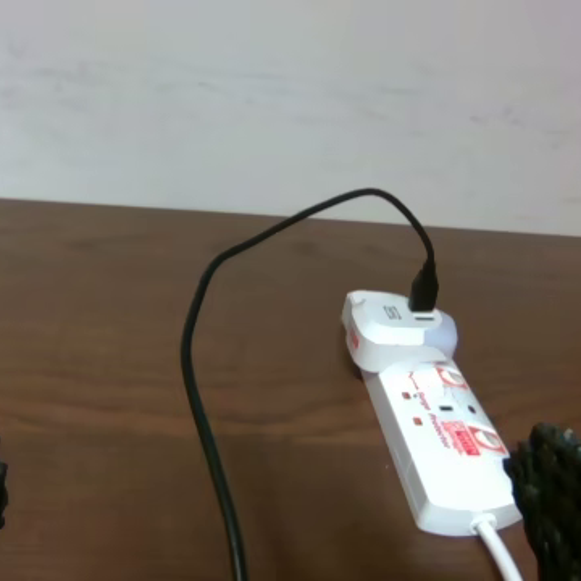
i need the depth for the white adapter at pixel <449, 451>
Report lengths in cm. Just the number.
30
What's your best estimate of how long the white adapter at pixel <449, 451> is (cm)? Just the number.
16
